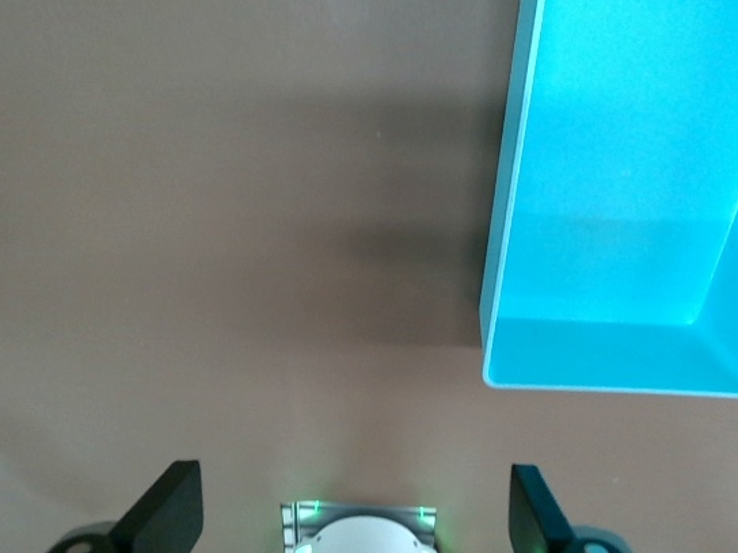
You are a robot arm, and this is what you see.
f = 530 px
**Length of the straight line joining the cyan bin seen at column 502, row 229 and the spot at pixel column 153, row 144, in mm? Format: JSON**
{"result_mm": 305}

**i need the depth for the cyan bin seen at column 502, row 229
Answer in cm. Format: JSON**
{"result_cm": 38.3}

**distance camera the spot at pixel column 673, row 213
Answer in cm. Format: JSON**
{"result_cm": 46.1}

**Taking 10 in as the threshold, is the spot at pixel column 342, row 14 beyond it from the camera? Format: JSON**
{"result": true}

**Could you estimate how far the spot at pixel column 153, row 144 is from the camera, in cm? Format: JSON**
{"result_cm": 46.3}

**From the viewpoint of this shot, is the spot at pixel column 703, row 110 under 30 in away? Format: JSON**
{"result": true}

